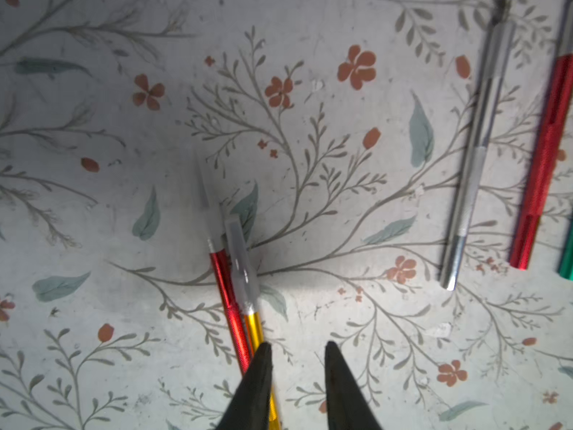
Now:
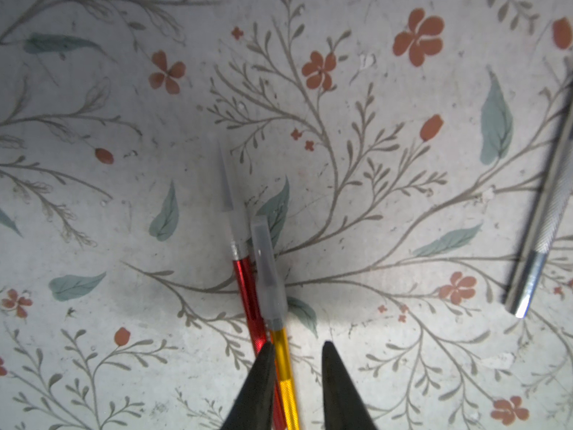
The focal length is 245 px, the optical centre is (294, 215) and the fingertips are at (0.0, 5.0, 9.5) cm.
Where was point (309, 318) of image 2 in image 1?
[280, 303]
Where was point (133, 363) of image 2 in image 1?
[116, 358]
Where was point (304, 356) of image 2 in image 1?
[277, 338]
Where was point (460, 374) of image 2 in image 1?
[409, 344]
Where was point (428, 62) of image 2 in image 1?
[366, 86]
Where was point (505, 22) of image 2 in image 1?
[421, 57]
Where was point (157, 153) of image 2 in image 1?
[140, 162]
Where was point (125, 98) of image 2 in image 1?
[110, 114]
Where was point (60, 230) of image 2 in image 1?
[45, 234]
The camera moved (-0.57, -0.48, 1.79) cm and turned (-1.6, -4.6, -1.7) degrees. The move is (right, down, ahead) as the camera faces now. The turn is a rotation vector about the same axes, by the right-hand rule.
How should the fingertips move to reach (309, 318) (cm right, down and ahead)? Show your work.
In image 1: (280, 303)
Lens distortion: small
Without the rotation = (280, 303) rotated by (1.6, 4.6, 1.7) degrees = (297, 295)
Shift in y = 295 - 318 = -23 px
Pixels from centre = 295 - 215 = 80 px
Depth = (focal length * move down - pixels from centre * move ahead) / shift = (245 * (-0.48) - 80 * 1.79) / (-23) = (-117.6 - 143.2) / (-23) = -260.8 / (-23) = 11.3 cm
Right of the camera: about 0.7 cm
Down from the camera: about 4.4 cm
From the fingertips = (right, down, depth) - fingertips = (0.7, 4.4, 11.3) - (0.0, 5.0, 9.5) = (0.7, -0.6, 1.8) cm
Would the fingertips close on that exact spot? no
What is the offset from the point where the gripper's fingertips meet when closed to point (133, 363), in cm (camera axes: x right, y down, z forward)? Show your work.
In image 1: (116, 358)
Lens distortion: small
Without the rotation = (116, 358) rotated by (1.6, 4.6, 1.7) degrees = (143, 337)
Shift in y = 337 - 363 = -26 px
Pixels from centre = 337 - 215 = 122 px
Depth = (focal length * move down - pixels from centre * move ahead) / shift = (245 * (-0.48) - 122 * 1.79) / (-26) = (-117.6 - 218.38) / (-26) = -335.98 / (-26) = 12.9 cm
Right of the camera: about -8.5 cm
Down from the camera: about 7.3 cm
From the fingertips = (right, down, depth) - fingertips = (-8.5, 7.3, 12.9) - (0.0, 5.0, 9.5) = (-8.5, 2.3, 3.4) cm
Would the fingertips close on that exact spot? no
